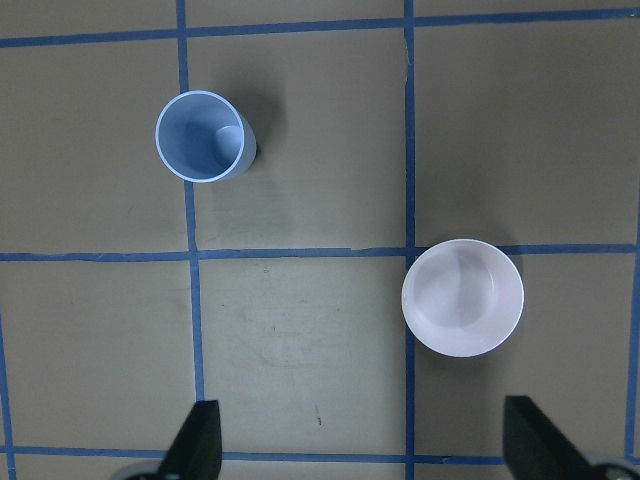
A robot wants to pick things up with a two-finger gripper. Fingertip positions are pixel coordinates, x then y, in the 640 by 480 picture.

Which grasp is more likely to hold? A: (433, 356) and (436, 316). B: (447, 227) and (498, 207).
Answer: A

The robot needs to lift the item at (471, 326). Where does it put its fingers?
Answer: [[468, 280], [504, 244]]

